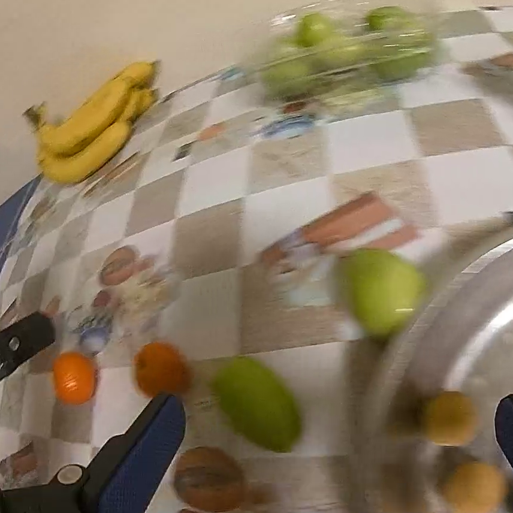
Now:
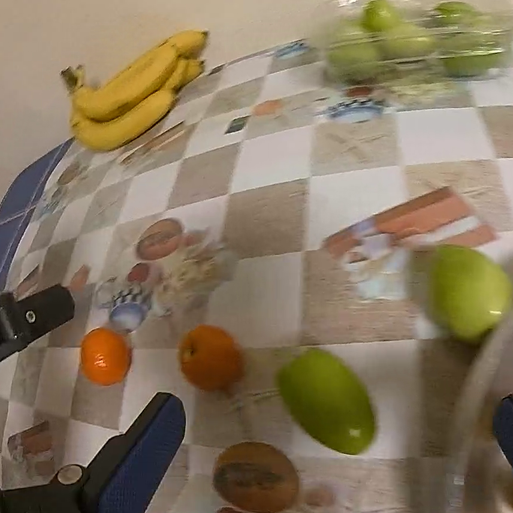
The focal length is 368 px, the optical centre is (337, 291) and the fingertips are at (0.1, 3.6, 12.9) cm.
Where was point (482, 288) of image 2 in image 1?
[389, 288]
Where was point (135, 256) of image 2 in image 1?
[98, 284]
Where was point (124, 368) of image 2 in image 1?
[92, 388]
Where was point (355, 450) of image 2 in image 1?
[282, 448]
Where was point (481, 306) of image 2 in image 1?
[388, 305]
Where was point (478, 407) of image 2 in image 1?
[387, 404]
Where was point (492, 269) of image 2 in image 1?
[404, 268]
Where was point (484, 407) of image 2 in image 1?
[395, 404]
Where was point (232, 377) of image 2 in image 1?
[181, 388]
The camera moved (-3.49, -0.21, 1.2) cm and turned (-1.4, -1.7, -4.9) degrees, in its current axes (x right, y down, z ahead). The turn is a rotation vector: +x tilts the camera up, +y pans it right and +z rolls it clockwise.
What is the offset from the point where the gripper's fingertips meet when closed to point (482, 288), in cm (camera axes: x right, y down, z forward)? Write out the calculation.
Same point in image 1: (389, 288)
Lens distortion: too large to triangulate
Estimated depth ~ 15.3 cm
Right of the camera ~ 6.4 cm
Down from the camera ~ -0.1 cm
Offset = (right, down, depth) - fingertips = (6.4, -0.1, 15.3) - (0.1, 3.6, 12.9) = (6.3, -3.7, 2.4) cm
If I closed now, would that point be between the fingertips? no
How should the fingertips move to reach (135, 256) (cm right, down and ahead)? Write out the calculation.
Same point in image 1: (98, 284)
Lens distortion: too large to triangulate
Estimated depth ~ 27.4 cm
Right of the camera ~ -16.9 cm
Down from the camera ~ -2.9 cm
Offset = (right, down, depth) - fingertips = (-16.9, -2.9, 27.4) - (0.1, 3.6, 12.9) = (-17.0, -6.5, 14.5) cm
If I closed now, would that point be between the fingertips? no
